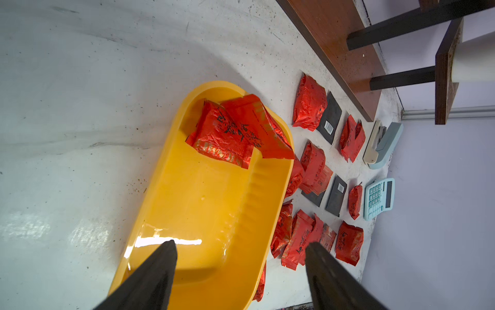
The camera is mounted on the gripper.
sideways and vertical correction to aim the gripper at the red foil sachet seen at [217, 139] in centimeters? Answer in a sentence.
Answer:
Correction is 3.1 cm to the left and 0.6 cm up.
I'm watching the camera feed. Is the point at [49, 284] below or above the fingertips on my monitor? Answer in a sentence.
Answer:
In the image, the point at [49, 284] is below the fingertips.
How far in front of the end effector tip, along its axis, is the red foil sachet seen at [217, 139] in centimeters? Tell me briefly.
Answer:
13.4 cm.
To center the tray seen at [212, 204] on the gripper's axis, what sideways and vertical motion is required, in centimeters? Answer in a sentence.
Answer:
The alignment correction needed for the tray seen at [212, 204] in the gripper's own frame is 4.4 cm to the left and 8.4 cm down.
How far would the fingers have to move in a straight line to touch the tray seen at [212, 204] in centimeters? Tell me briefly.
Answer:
15.7 cm, roughly.
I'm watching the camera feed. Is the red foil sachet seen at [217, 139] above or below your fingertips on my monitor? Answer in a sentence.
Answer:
The red foil sachet seen at [217, 139] appears above the fingertips in the frame.
